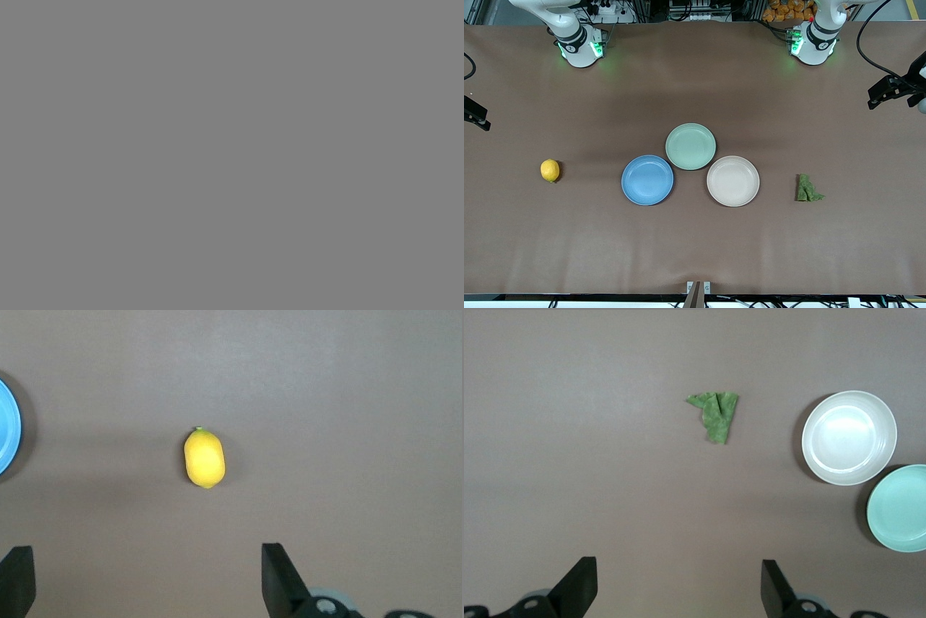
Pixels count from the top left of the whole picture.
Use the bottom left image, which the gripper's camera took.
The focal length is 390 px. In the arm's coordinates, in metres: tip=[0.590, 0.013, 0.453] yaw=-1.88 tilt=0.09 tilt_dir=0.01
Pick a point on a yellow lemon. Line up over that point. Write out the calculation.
Yellow lemon: at (205, 457)
Where the gripper would land: (172, 437)
Offset right in the image ≈ 0.048 m
Offset up in the image ≈ -0.023 m
Image right, in the arm's axes = (cos(yaw), sin(yaw)) = (cos(-1.88), sin(-1.88)) = (-0.304, -0.953)
Image up, in the arm's axes = (-sin(yaw), cos(yaw)) = (0.953, -0.304)
Move = offset right * image right + offset up * image up = 0.048 * (-0.304, -0.953) + (-0.023) * (0.953, -0.304) = (-0.037, -0.039) m
Goal = tip + move = (0.590, 0.013) + (-0.037, -0.039) = (0.553, -0.026) m
Distance to move = sqrt((-0.037)^2 + (-0.039)^2) = 0.054 m
Lined up already (within 0.02 m)? 0.054 >= 0.02, so no
